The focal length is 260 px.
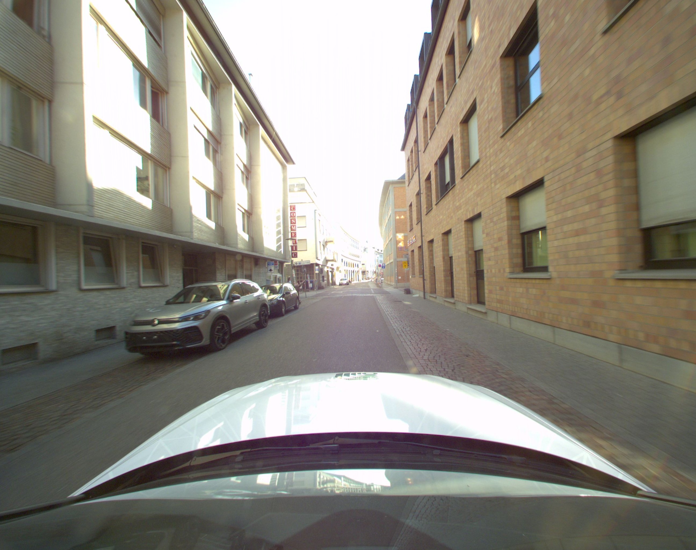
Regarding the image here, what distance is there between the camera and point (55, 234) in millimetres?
5828

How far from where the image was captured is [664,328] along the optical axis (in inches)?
134

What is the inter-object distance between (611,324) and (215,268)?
13.9 metres

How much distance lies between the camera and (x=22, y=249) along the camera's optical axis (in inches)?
241

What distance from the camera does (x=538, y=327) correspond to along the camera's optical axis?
5.89 m

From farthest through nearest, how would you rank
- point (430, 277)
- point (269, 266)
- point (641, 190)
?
point (269, 266)
point (430, 277)
point (641, 190)

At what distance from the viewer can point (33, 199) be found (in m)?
5.43

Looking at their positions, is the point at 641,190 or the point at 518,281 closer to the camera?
the point at 641,190

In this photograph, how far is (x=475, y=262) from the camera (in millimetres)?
9957

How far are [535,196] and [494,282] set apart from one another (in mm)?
2616

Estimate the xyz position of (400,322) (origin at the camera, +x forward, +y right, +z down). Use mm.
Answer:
(8732, 1590, 1620)

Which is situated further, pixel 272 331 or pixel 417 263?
pixel 417 263

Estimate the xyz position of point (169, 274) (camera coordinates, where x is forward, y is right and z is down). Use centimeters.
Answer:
(952, -671, 4)

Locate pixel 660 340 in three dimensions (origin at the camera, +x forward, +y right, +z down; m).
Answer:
(3.45, 4.07, 0.87)

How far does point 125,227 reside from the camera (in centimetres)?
694

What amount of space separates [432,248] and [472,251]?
19.8 feet

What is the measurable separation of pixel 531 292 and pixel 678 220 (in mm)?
2874

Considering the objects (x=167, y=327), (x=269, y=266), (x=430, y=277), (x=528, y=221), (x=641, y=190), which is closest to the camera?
(x=641, y=190)

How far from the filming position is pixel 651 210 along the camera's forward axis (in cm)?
377

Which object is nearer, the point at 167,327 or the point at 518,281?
the point at 167,327

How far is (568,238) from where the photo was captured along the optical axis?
4926mm

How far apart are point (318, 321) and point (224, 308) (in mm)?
3642

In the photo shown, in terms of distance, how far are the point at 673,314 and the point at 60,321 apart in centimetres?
1100
